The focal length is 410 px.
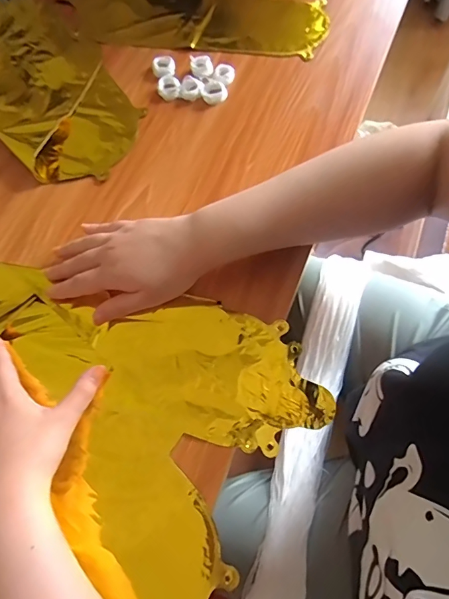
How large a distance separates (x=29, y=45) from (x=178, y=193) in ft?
1.128

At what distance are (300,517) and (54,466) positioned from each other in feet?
1.014

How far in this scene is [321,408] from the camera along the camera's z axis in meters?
0.373

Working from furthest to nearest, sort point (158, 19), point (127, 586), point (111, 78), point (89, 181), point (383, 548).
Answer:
point (158, 19) → point (111, 78) → point (89, 181) → point (127, 586) → point (383, 548)

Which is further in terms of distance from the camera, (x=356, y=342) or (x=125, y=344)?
(x=356, y=342)

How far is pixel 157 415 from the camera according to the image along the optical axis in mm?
367

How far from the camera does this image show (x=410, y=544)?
26.3 cm

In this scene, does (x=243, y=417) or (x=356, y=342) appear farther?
(x=356, y=342)

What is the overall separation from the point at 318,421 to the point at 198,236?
0.657 feet

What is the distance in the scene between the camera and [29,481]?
30.7 cm

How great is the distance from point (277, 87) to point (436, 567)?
20.09 inches

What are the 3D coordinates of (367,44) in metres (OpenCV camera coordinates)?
(0.185, -0.331, 0.529)

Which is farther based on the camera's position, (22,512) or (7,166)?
(7,166)

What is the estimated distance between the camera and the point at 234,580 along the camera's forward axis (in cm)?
31.9

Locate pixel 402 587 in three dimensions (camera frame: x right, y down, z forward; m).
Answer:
(0.111, 0.179, 0.254)

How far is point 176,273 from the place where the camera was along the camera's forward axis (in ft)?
1.209

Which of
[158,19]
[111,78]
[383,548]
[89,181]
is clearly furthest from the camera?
[158,19]

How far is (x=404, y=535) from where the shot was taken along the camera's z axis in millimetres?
270

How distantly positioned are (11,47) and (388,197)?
559 millimetres

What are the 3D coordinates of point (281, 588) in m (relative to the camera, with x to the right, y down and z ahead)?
(0.067, 0.339, 0.477)

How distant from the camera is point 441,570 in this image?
24.0 cm

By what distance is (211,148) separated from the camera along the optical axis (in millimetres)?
488

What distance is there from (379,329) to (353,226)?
0.248 m
